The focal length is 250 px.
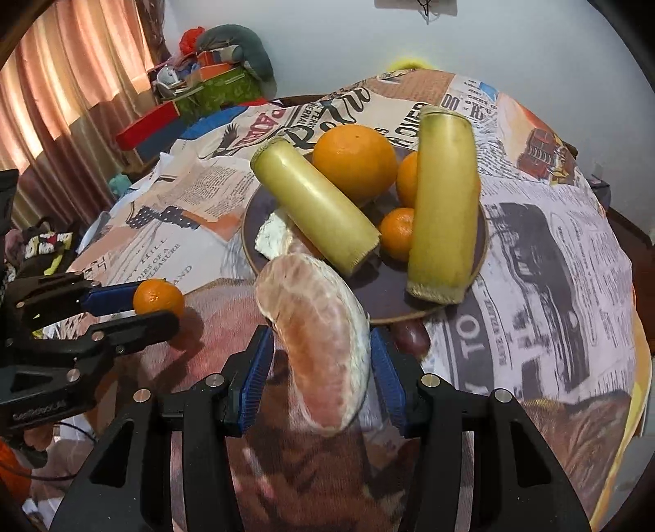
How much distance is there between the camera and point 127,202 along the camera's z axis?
61.4cm

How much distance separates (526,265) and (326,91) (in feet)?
5.149

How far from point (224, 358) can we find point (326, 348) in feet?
0.241

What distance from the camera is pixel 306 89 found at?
4.263 feet

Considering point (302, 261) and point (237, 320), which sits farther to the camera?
point (237, 320)

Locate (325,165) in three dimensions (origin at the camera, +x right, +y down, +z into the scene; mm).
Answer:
(4, -73, 165)

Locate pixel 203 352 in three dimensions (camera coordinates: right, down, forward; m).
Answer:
(-0.074, 0.051, 0.143)

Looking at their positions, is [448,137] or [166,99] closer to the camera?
[448,137]

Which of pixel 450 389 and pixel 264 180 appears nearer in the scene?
pixel 450 389

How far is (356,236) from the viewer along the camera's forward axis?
0.473ft

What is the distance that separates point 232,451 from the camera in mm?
104

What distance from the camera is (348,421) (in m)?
0.094

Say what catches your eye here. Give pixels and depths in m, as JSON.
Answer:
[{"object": "dark plate", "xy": [262, 213], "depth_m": 0.196}, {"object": "dark grape-like fruit", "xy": [412, 338], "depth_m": 0.124}, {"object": "small mandarin", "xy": [397, 233], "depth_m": 0.153}, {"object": "peeled pomelo segment", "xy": [317, 336], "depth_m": 0.109}]

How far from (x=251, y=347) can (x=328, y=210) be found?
0.294ft

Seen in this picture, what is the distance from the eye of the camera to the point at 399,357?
3.57 inches

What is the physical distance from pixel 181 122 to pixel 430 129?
3.742ft

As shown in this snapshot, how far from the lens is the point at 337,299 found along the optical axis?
11.3 cm

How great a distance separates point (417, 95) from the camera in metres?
0.377
